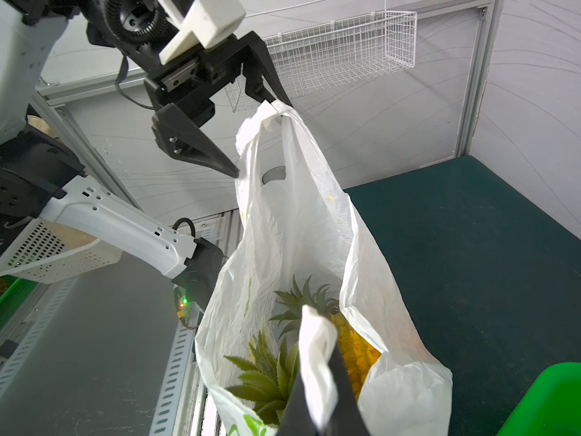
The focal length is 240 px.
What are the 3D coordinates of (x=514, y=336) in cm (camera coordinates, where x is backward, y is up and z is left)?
(-37.9, -18.8, -38.1)

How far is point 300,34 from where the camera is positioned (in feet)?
1.766

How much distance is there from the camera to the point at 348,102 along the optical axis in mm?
641

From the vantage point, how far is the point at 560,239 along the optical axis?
47.5 cm

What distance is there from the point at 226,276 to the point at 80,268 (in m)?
0.723

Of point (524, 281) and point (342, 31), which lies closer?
point (524, 281)

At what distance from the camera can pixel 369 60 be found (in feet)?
1.880

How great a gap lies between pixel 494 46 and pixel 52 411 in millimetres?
1191

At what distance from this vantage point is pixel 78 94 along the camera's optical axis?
58.7 cm

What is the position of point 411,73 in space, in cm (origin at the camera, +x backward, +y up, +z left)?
(-61.0, 35.7, -32.3)

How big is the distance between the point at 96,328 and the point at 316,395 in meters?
0.727

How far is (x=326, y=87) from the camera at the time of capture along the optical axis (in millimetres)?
608

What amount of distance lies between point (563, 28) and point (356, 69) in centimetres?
40.2

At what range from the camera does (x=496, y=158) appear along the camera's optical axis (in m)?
0.629

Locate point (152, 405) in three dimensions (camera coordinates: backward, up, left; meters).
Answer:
(-0.456, -0.300, 0.234)

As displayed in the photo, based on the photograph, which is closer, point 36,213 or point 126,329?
point 36,213

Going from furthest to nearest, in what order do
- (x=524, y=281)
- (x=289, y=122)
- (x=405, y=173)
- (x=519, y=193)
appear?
(x=405, y=173), (x=519, y=193), (x=524, y=281), (x=289, y=122)

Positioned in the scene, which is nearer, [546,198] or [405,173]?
[546,198]

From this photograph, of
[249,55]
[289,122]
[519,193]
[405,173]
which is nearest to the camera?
[289,122]

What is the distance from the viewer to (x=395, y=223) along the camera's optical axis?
2.034ft

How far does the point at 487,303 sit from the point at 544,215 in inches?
12.13

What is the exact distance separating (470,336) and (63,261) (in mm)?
955

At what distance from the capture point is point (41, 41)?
10.66 inches
